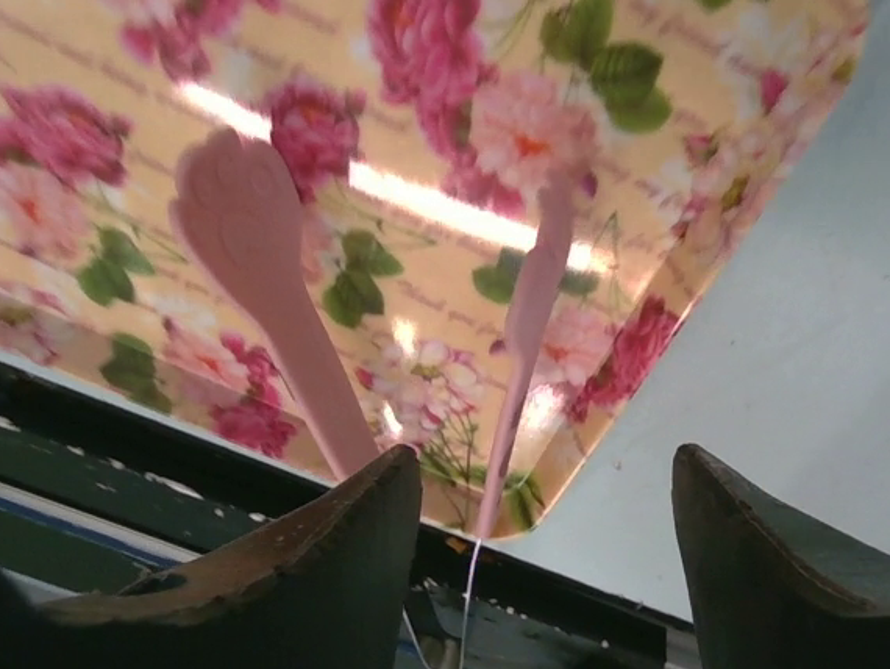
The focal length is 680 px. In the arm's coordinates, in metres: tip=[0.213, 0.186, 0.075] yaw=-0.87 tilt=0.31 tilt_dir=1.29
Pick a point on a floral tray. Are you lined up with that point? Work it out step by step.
Floral tray: pixel (422, 100)
Spot straight below the gripper: (582, 309)
Error right in the picture ≈ -0.041 m
Error up in the picture ≈ 0.060 m
Picture right, in the arm's axes = (cos(yaw), sin(yaw)) = (cos(-0.87), sin(-0.87)) = (0.645, -0.764)
Picture up, in the arm's axes = (-sin(yaw), cos(yaw)) = (0.764, 0.645)
Move = error right × picture right + error up × picture up = -0.041 × (0.645, -0.764) + 0.060 × (0.764, 0.645) = (0.019, 0.070) m
New position = tip + move = (0.213, 0.186) + (0.019, 0.070) = (0.232, 0.256) m
Length of the move = √(0.019² + 0.070²) = 0.073 m
Lined up (within 0.02 m)? 0.073 ≥ 0.02, so no
